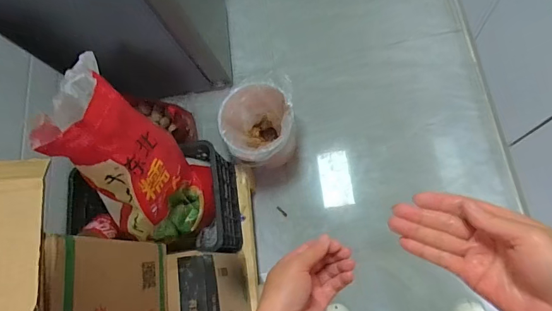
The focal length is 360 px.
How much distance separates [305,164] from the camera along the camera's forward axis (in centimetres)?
134.6

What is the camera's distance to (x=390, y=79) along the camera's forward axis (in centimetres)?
132.8

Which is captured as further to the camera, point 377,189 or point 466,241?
point 377,189

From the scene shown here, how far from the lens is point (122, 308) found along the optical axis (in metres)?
0.621

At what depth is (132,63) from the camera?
3.974 feet

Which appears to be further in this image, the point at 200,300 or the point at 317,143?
the point at 317,143

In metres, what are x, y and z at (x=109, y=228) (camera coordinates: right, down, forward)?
(-0.478, 0.209, 1.021)

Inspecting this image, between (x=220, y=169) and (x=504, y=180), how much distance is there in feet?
3.122

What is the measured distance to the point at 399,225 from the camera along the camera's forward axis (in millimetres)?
348

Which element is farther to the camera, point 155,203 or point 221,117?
point 221,117

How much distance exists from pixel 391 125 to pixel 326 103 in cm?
25.6

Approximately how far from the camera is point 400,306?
1.114m

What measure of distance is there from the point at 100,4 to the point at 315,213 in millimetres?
983

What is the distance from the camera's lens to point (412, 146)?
1.316 meters

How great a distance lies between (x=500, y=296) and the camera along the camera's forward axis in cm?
30.1

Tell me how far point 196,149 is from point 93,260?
51.7 centimetres

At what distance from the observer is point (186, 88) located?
4.522 feet

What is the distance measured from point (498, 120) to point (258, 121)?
82.8cm

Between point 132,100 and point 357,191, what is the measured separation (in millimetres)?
854

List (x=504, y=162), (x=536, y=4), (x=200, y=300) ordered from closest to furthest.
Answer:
1. (x=200, y=300)
2. (x=536, y=4)
3. (x=504, y=162)

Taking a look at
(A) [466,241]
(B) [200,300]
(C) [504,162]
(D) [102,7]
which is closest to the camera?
(A) [466,241]

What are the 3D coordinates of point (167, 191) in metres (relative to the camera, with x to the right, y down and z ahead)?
(-0.265, 0.089, 0.871)

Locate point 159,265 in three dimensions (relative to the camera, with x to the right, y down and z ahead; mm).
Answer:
(-253, 238, 773)
